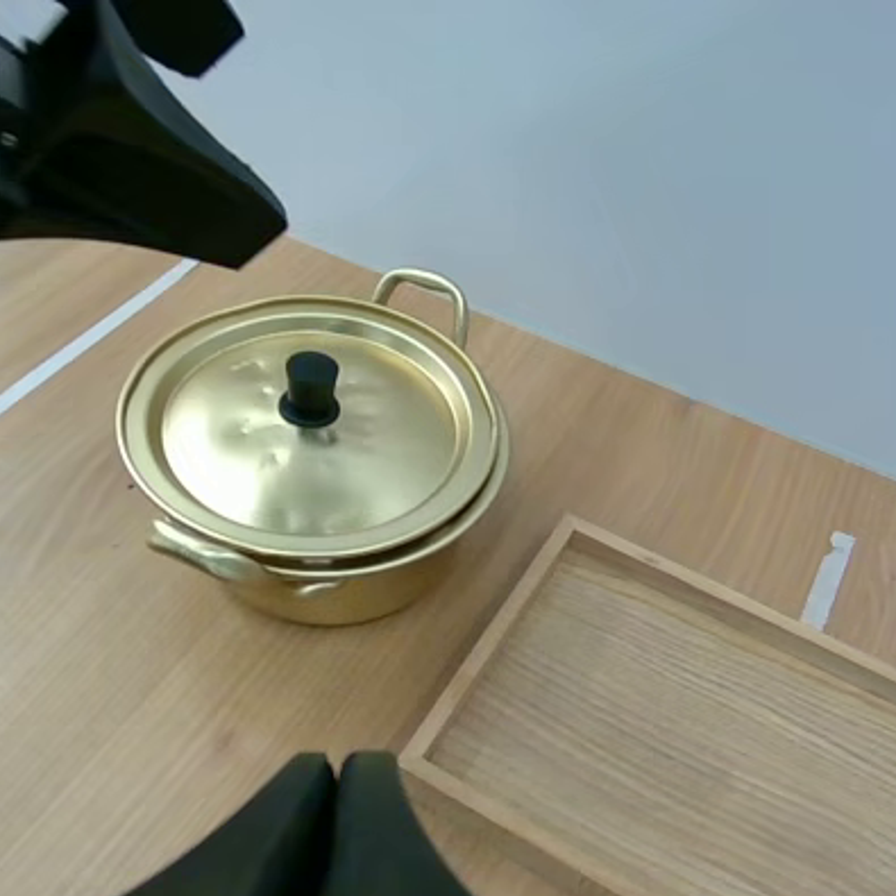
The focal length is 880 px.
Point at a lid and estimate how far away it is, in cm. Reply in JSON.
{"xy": [302, 429], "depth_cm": 38.6}
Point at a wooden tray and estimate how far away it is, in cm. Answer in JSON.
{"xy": [847, 840], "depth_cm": 35.7}
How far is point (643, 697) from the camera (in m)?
0.394
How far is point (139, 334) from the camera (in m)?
0.542
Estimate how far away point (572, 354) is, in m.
0.552
